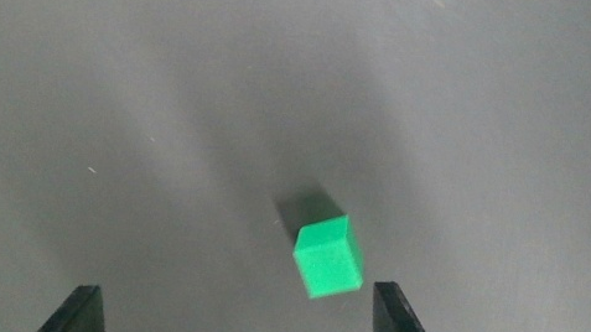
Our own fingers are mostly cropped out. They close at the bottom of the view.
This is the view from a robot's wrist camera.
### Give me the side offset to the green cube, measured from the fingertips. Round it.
About 2 inches right.

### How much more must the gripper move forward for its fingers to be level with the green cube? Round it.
The green cube is 6 inches ahead.

